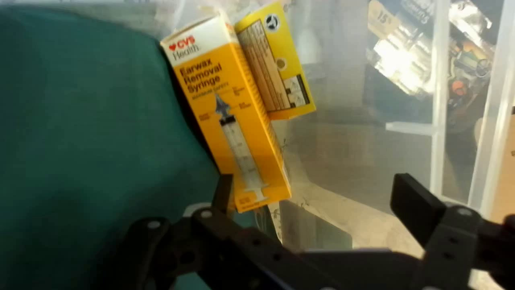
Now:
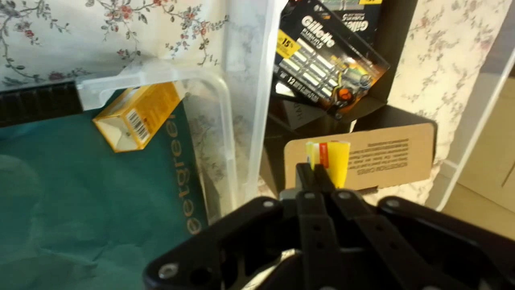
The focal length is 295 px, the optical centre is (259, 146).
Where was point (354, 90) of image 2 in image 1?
[470, 82]
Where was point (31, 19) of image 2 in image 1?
out of view
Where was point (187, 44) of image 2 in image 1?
hidden
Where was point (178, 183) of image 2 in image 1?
hidden
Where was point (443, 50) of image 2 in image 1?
out of view
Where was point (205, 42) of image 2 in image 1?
hidden
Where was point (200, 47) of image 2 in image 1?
hidden
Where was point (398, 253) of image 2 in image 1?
on the gripper
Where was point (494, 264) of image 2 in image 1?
on the gripper
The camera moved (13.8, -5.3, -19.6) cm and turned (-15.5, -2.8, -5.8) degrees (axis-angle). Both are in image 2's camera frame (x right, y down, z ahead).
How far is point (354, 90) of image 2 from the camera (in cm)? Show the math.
Same point in image 1: (470, 82)
Lens distortion: small
Corrected for the turn = (470, 82) rotated by (15.5, 2.8, 5.8) degrees = (525, 13)
Disparity in x = 525 - 354 = 171 px
Pixels from centre = 525 - 259 = 266 px
Depth = (focal length * move right - pixels from centre * move ahead) / disparity = (295 * 13.8 - 266 * (-19.6)) / 171 = (4071 - (-5213.6)) / 171 = 9284.6 / 171 = 54.3 cm
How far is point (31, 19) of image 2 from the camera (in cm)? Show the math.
Same point in image 1: out of view, so can't triangulate
Depth: about 41.1 cm
